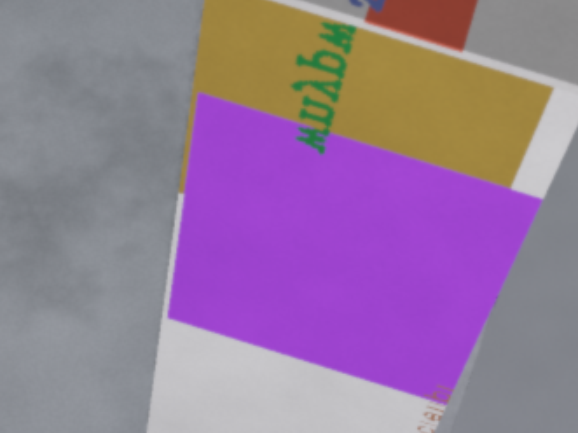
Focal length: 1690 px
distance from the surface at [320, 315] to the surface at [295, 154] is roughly 4.5 centimetres
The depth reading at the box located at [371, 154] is 24.9 centimetres.
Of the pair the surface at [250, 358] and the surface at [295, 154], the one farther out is the surface at [250, 358].
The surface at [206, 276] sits 29.1 centimetres from the camera.
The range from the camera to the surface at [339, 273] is 27.8 centimetres.
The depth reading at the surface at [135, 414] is 42.1 centimetres.
